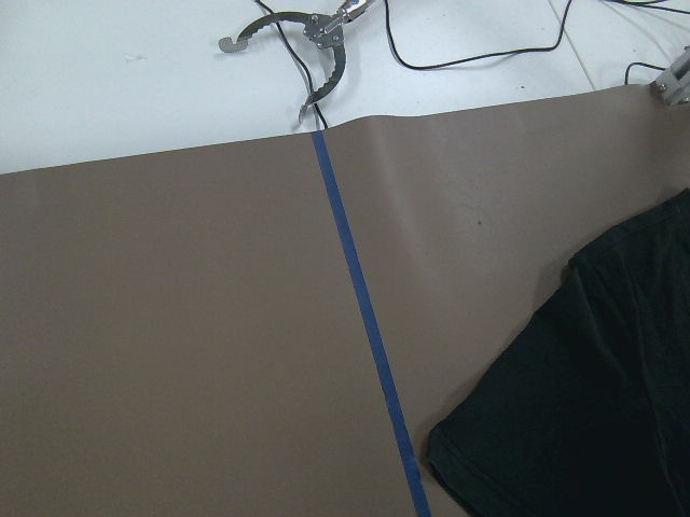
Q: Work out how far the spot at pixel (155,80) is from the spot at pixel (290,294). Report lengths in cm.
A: 33.2 centimeters
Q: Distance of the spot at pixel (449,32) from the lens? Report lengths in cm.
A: 65.8 centimeters
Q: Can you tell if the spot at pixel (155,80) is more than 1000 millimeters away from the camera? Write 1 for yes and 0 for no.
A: 0
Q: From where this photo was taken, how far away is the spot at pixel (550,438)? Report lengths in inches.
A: 15.1 inches
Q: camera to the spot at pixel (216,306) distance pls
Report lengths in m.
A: 0.380 meters
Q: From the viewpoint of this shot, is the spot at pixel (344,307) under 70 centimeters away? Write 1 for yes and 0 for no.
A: 1
